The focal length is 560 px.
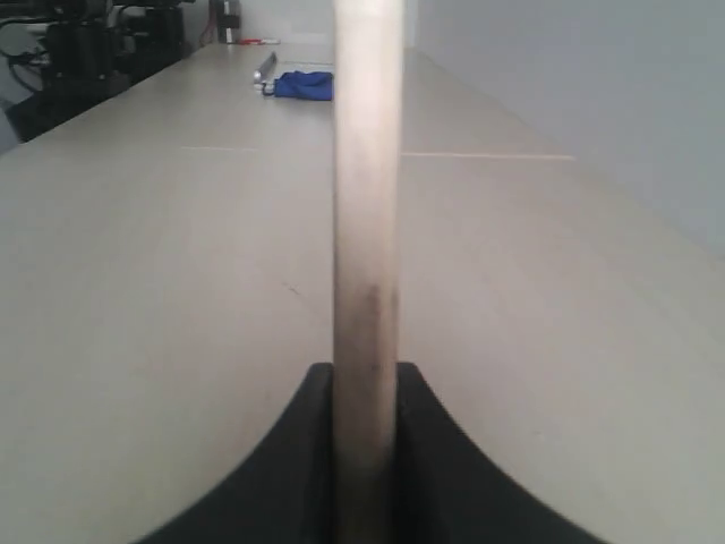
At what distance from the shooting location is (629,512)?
9.49 inches

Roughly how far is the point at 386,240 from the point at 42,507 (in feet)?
0.749

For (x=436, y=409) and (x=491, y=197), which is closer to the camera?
(x=436, y=409)

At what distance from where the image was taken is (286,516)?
0.217ft

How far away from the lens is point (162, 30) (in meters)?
1.523

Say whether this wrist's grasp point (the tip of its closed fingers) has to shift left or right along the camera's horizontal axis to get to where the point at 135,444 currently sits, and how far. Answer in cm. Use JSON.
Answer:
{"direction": "left", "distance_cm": 10.5}

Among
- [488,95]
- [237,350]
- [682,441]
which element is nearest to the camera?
[682,441]

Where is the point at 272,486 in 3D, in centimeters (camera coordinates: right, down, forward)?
(-1.1, 3.1, 7.3)

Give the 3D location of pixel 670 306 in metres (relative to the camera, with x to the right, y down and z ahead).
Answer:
(0.220, 0.040, 0.401)

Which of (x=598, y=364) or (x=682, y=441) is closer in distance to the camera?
(x=682, y=441)

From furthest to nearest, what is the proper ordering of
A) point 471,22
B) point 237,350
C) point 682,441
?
1. point 471,22
2. point 237,350
3. point 682,441

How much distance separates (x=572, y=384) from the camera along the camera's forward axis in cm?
31.7

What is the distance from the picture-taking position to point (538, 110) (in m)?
0.856

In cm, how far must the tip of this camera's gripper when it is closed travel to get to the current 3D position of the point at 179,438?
18.1

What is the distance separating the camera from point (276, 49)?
1.757 metres

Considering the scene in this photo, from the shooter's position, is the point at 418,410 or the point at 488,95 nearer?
the point at 418,410

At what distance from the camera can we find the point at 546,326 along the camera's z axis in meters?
0.370

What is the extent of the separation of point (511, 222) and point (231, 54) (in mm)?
1244

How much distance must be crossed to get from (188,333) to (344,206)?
289 millimetres

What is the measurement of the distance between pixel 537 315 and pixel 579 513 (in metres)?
0.159

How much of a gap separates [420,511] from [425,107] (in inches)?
38.03

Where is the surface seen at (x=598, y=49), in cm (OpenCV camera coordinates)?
(28.7, -24.1, 67.8)

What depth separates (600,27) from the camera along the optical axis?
671 mm

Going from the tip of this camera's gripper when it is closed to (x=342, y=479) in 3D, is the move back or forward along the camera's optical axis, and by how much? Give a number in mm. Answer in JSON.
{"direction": "back", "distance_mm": 30}

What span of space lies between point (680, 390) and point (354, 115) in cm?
31.4

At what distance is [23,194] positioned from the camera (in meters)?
0.545

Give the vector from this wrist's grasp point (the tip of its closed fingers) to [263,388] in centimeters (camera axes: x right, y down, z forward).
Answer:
(-5.2, 4.3, 18.2)
